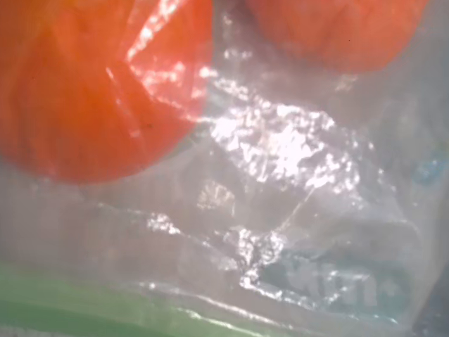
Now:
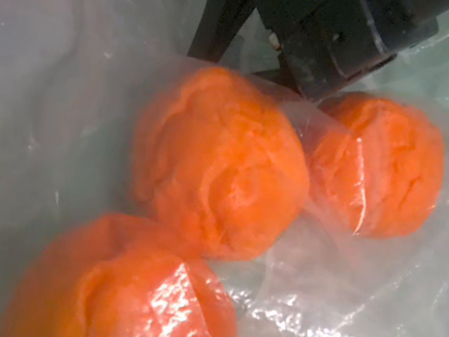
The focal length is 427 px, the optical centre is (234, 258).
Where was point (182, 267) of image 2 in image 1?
moved
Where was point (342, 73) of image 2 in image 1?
moved
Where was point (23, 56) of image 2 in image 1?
out of view
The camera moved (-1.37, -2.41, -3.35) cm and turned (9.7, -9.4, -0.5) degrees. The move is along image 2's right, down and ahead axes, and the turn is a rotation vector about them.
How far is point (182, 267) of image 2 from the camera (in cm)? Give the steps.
Same point in image 1: it moved, so can't triangulate
Depth ≈ 12.9 cm
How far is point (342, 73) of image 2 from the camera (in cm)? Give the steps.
Same point in image 1: it moved, so can't triangulate
Depth ≈ 13.7 cm
